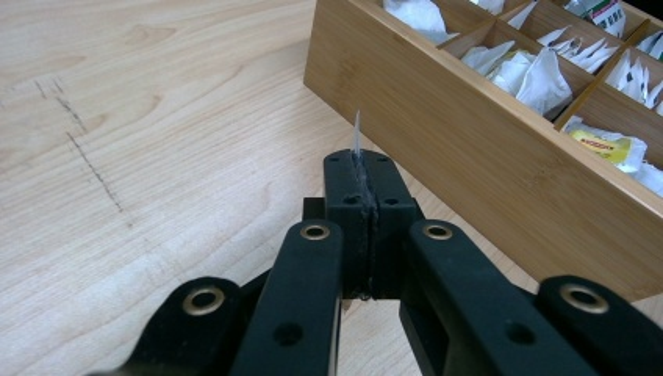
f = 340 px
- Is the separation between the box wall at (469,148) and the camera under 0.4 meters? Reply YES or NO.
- YES.
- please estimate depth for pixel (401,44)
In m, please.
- 0.179 meters.
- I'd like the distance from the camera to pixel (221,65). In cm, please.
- 24.7 centimeters.
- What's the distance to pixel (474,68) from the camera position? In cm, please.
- 18.1 centimeters.
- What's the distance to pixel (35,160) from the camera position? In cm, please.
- 17.7 centimeters.
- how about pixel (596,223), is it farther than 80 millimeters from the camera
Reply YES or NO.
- YES.
